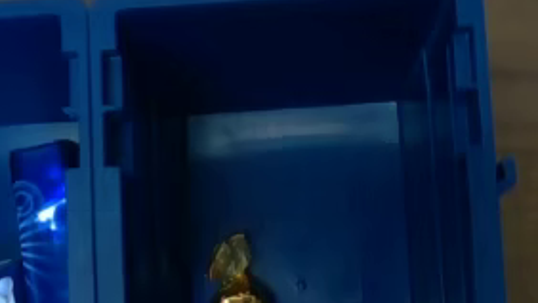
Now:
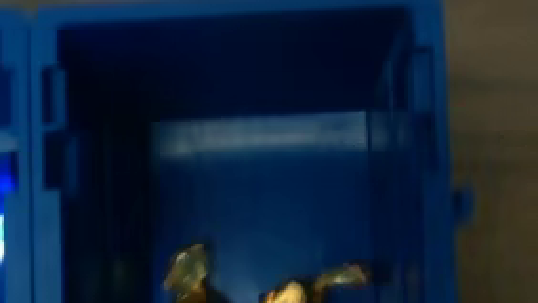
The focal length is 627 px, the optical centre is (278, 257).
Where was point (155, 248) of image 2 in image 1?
[195, 240]
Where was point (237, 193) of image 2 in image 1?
[273, 182]
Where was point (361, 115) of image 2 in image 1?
[392, 105]
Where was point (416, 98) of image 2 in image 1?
[460, 76]
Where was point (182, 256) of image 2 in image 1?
[223, 246]
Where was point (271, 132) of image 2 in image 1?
[306, 123]
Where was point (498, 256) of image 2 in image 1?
[529, 240]
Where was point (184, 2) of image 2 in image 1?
out of view
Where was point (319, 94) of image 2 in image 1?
[354, 84]
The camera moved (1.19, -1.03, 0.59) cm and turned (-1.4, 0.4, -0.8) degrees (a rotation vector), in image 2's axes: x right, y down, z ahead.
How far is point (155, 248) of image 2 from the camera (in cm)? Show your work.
Match in image 1: (195, 240)
Lens distortion: small
Without the rotation = (195, 240) rotated by (1.4, -0.4, 0.8) degrees = (191, 223)
Parallax in x = 191 − 155 = 36 px
Pixels from centre = 191 − 278 = -87 px
Depth = (focal length × move right − pixels from centre × move ahead) ÷ parallax = (627 × 1.19 − (-87) × 0.59) ÷ 36 = (746.13 − (-51.33)) ÷ 36 = 797.46 ÷ 36 = 22.2 cm
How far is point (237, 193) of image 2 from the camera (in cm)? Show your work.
Match in image 1: (273, 182)
Lens distortion: small
Without the rotation = (273, 182) rotated by (1.4, -0.4, 0.8) degrees = (270, 166)
Parallax in x = 270 − 237 = 33 px
Pixels from centre = 270 − 278 = -8 px
Depth = (focal length × move right − pixels from centre × move ahead) ÷ parallax = (627 × 1.19 − (-8) × 0.59) ÷ 33 = (746.13 − (-4.72)) ÷ 33 = 750.85 ÷ 33 = 22.8 cm
